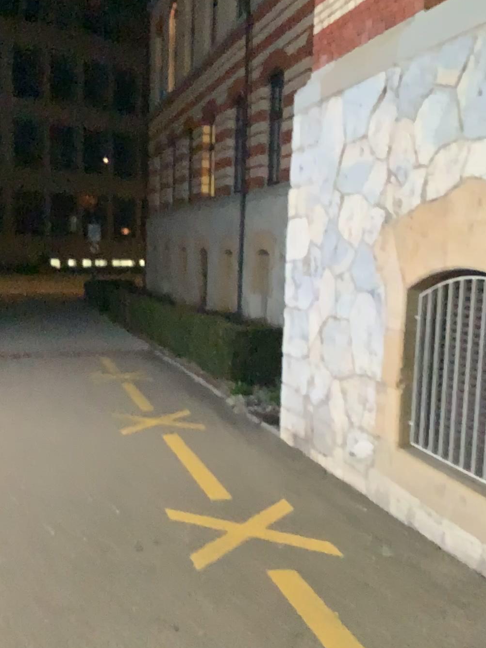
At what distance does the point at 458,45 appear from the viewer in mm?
4125

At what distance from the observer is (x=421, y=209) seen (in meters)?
4.48

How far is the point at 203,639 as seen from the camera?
125 inches

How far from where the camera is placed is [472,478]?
4.12 m

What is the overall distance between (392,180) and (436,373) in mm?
1222

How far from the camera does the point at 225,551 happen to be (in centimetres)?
413

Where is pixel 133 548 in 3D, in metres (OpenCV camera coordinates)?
(-0.59, 1.21, 4.18)

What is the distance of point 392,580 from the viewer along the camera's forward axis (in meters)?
3.79

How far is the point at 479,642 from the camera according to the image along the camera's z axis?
3143 mm

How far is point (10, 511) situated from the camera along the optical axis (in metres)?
4.75

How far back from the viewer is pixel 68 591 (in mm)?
3611

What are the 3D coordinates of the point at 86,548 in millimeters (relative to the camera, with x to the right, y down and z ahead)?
(-846, 1214, 4177)

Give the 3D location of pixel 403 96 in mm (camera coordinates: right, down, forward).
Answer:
(946, -1341, 4665)
